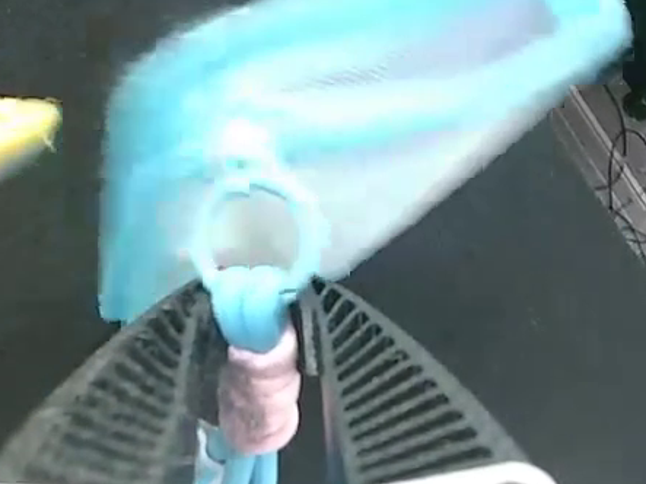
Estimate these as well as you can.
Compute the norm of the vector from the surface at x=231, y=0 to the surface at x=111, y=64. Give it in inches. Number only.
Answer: 3.4
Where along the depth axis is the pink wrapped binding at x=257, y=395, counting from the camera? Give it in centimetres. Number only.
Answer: 13.0
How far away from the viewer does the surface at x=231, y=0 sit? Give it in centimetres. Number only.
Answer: 38.1
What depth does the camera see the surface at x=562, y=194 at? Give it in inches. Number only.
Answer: 17.7
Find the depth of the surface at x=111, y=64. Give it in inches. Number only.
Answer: 13.4
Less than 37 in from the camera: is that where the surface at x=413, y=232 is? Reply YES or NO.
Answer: YES
